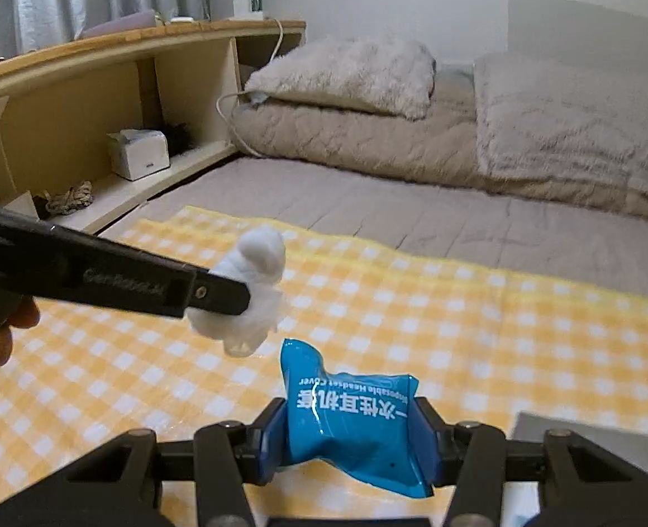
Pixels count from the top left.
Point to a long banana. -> No long banana in this image.
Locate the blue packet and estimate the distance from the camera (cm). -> 352,425, 12 centimeters
